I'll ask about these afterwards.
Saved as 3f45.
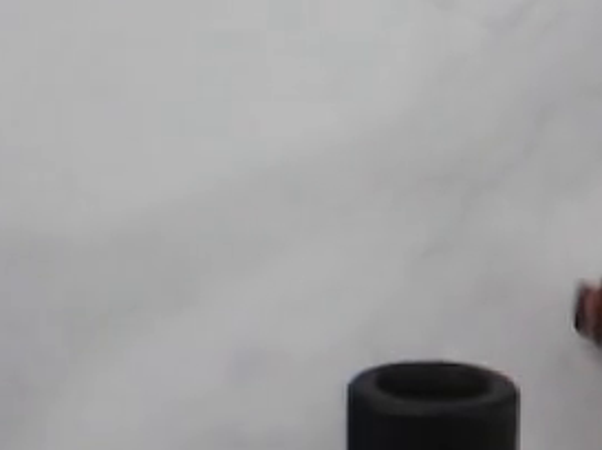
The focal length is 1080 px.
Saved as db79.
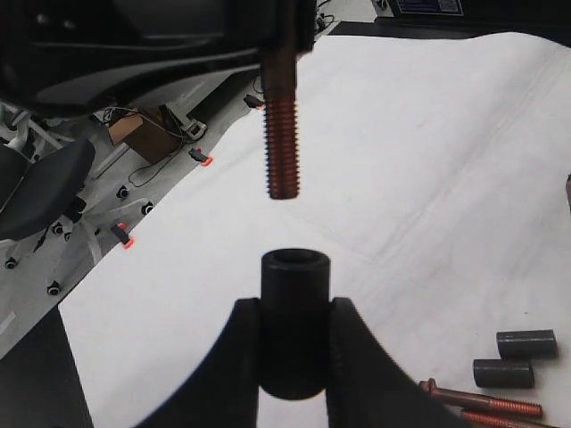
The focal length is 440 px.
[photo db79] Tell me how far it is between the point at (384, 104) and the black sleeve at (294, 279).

about 44.3 cm

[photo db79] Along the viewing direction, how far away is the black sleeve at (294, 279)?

about 10.4 cm

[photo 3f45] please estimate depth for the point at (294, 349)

about 36.9 cm

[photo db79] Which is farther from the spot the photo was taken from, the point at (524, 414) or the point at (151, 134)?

the point at (151, 134)

